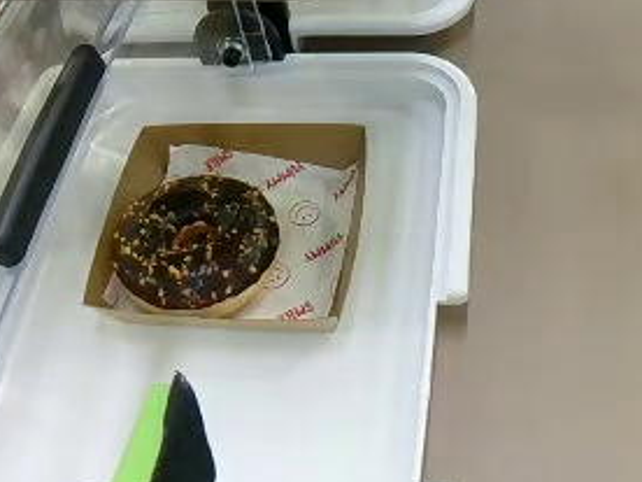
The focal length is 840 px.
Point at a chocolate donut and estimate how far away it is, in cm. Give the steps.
Position in the image: (194, 243)
Edges: (112, 245), (277, 245)
Apparent span = 277 - 112 = 165 px
Actual span ≈ 9.1 cm
Depth = focal length * actual span / apparent span = 840 * 9.1 / 165 = 46.3 cm
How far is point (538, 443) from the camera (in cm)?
38.7
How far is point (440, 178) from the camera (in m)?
0.474
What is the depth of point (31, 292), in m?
0.475
